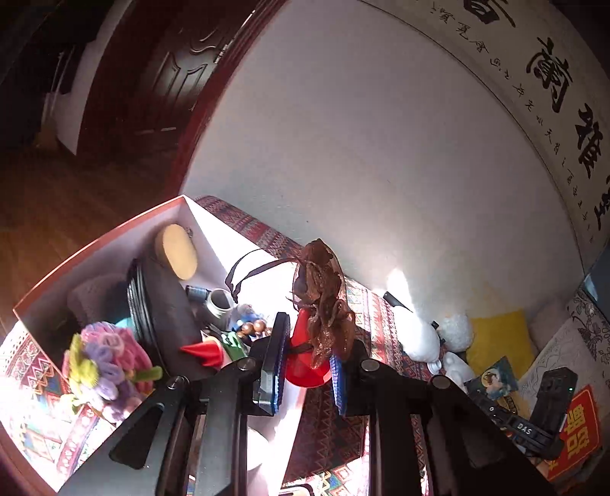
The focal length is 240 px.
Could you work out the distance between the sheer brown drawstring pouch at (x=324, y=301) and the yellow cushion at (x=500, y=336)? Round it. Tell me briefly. Roughly 1.11 meters in a straight line.
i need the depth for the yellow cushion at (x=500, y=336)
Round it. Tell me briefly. Close to 0.75 meters.
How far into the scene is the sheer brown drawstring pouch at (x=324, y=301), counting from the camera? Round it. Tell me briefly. Roughly 0.10 meters.
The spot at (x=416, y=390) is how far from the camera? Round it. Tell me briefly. It's about 0.07 meters away.
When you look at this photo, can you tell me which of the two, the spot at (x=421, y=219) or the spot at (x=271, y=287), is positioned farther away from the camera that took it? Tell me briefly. I'd go with the spot at (x=421, y=219).
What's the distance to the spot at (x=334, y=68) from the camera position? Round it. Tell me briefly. 0.51 meters.
